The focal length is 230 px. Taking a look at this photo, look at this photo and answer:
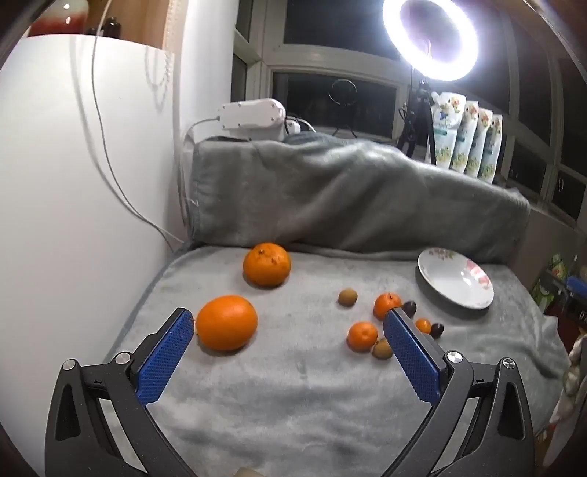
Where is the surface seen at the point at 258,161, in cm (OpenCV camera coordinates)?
(-5.2, -13.9, 36.0)

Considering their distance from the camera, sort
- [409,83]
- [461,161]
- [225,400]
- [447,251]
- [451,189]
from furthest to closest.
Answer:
[409,83], [461,161], [447,251], [451,189], [225,400]

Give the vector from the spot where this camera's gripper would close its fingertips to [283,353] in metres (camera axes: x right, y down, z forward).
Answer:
(-0.007, 0.095, 0.114)

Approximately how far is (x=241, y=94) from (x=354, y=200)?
2.783 ft

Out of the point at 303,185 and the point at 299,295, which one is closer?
the point at 299,295

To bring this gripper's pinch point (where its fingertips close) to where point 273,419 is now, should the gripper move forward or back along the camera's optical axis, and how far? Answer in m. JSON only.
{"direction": "forward", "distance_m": 0.040}

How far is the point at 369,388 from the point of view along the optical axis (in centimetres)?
20.3

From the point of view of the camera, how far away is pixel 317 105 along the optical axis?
38.24 inches

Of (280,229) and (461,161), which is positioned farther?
(461,161)

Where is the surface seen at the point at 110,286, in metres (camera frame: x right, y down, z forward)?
(-0.238, 0.057, 0.228)

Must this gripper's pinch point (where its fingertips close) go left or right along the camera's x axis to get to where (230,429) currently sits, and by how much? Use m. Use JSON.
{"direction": "left", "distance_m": 0.056}

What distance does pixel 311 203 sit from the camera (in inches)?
14.77

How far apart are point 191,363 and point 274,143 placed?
33.9cm

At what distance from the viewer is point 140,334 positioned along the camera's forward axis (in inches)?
9.32

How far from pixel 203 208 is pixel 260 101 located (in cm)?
21.0

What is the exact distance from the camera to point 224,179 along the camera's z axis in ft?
1.233

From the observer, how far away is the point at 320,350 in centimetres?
25.0

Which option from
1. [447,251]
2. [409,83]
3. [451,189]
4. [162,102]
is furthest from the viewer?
[409,83]

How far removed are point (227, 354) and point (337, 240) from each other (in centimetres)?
29.1

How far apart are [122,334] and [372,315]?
0.360 m

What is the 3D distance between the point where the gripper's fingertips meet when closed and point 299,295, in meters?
0.206

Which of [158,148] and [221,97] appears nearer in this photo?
[158,148]

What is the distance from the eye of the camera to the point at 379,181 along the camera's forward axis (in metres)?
0.357

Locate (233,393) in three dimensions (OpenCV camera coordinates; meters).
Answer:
(-0.058, 0.155, 0.192)

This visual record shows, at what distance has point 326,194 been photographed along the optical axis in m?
0.364

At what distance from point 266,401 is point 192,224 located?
30.3 centimetres

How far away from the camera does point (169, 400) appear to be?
0.558ft
